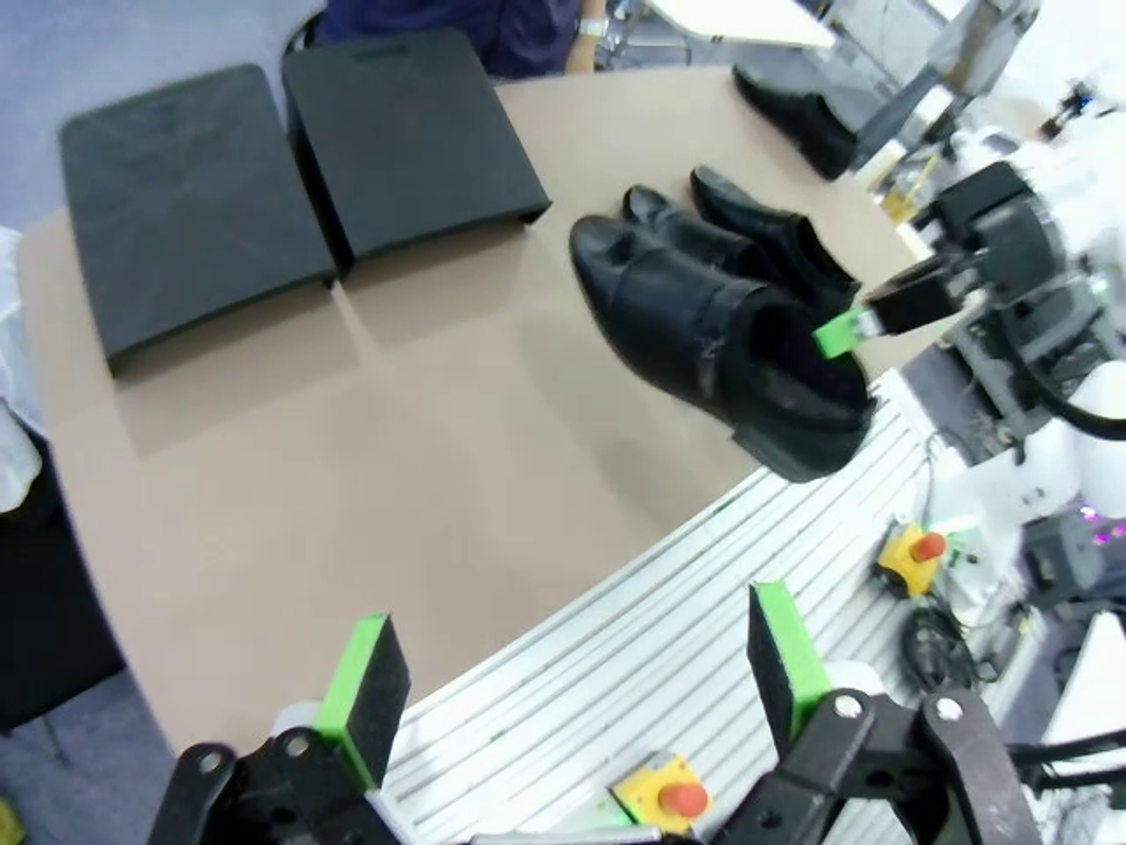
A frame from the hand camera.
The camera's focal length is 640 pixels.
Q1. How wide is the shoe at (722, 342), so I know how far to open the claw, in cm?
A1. ~9.4 cm

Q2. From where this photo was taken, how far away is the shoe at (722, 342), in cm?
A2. ~38.5 cm

